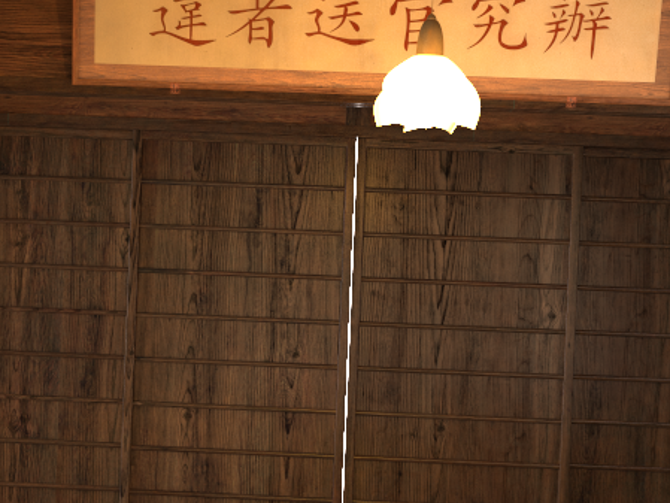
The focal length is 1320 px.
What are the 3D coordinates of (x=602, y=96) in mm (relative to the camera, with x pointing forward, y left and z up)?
(4531, -898, 522)

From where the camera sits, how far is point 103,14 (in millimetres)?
4470

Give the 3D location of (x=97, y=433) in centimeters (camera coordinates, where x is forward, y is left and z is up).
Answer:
(572, 104, -80)

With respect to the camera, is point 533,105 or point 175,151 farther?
point 175,151

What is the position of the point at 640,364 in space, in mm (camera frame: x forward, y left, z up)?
(5766, -1315, -490)

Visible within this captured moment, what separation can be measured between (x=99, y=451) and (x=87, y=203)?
1.09 m

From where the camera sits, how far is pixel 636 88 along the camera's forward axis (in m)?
4.53

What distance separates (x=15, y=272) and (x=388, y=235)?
5.36 feet

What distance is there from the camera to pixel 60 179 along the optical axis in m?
5.72

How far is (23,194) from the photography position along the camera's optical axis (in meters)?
5.73

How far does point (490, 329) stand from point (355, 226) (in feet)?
2.37

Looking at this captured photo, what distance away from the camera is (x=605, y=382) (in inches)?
227

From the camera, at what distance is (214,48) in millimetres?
4491

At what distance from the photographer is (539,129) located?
18.7 ft

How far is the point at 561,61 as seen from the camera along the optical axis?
4.51m

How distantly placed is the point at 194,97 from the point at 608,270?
216cm

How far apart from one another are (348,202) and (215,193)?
57cm

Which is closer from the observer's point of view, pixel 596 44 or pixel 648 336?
pixel 596 44

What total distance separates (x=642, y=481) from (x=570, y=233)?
112 centimetres

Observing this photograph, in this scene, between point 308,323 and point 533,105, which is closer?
point 533,105

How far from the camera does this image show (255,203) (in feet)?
18.7
